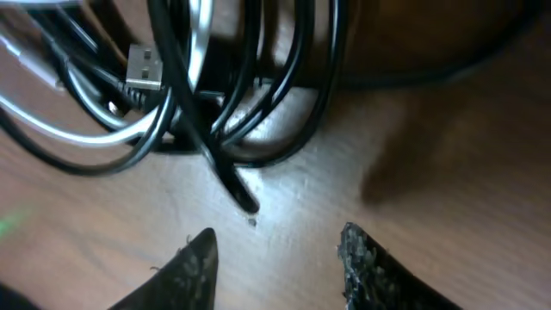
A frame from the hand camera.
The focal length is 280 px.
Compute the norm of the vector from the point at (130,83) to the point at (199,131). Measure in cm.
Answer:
Looks like 3.1cm.
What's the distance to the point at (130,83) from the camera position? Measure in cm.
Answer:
It's about 9.1cm away.
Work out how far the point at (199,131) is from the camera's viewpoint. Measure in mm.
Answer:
Approximately 83mm.
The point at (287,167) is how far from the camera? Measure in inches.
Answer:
Looks like 4.1in.
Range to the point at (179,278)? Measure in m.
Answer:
Roughly 0.063m.
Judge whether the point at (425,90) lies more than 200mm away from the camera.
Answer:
no
